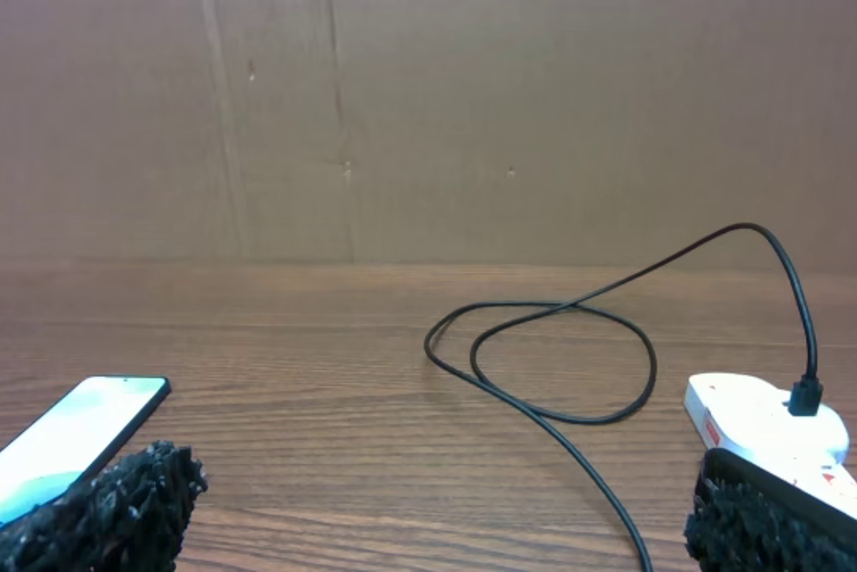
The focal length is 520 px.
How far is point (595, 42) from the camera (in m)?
0.510
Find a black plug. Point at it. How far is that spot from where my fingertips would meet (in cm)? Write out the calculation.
Where the fingertips would meet: pixel (446, 473), depth ≈ 9.5 cm
Black plug: pixel (807, 391), depth ≈ 29.2 cm
Forward = object depth - fingertip depth = 29.2 - 9.5 = 19.7 cm
Right of the fingertips ≈ 20.6 cm
Down from the fingertips ≈ 2.7 cm
Straight-line distance = √(forward² + right² + down²) = √(19.7² + 20.6² + 2.7²) = 28.6 cm
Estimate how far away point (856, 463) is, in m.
0.330
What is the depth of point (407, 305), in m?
0.542
